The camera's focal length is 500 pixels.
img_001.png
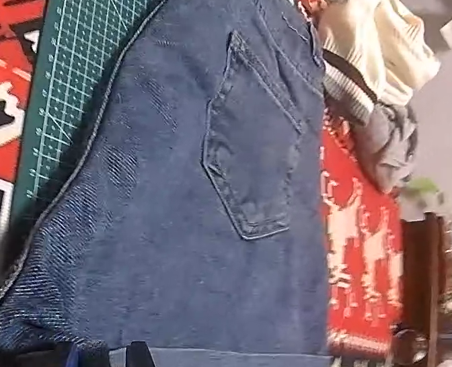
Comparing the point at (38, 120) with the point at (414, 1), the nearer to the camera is the point at (38, 120).
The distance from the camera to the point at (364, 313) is 562 mm.
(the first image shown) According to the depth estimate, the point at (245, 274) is 331 mm from the camera.
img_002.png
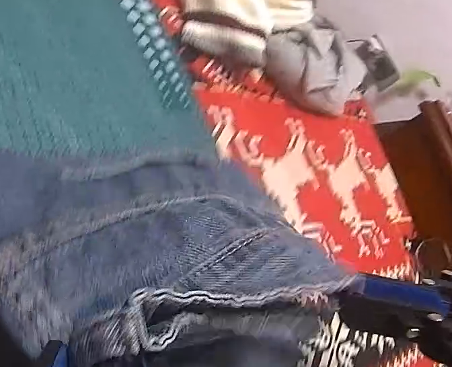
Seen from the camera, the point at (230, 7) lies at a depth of 475 mm.
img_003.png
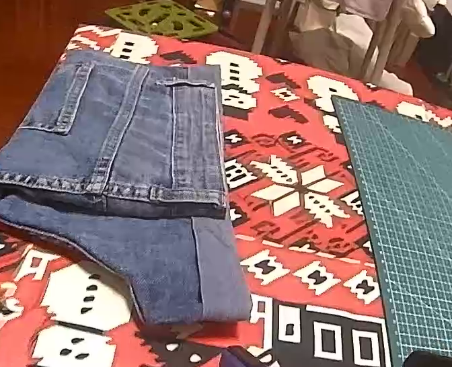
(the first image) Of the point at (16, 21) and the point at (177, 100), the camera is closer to the point at (16, 21).
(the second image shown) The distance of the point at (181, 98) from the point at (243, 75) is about 115 mm.
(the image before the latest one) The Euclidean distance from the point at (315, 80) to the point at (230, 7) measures 125 mm.
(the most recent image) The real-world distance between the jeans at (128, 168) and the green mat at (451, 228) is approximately 338 mm.
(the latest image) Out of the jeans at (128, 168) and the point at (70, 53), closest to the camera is the jeans at (128, 168).
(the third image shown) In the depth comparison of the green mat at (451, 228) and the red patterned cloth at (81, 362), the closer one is the red patterned cloth.
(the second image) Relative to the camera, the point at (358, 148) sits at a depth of 629 mm.
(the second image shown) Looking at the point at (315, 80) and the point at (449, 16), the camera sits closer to the point at (315, 80).
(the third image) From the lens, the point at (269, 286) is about 378 mm away.
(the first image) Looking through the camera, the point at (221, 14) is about 319 mm away.
